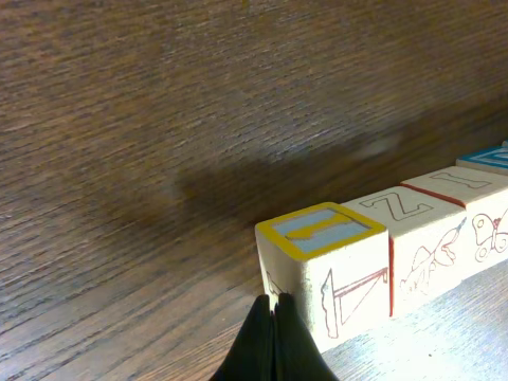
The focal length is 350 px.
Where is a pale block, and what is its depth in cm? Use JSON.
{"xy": [322, 243], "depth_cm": 9.0}
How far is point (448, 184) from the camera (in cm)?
12.1
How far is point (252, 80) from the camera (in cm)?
10.0
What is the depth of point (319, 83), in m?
0.109
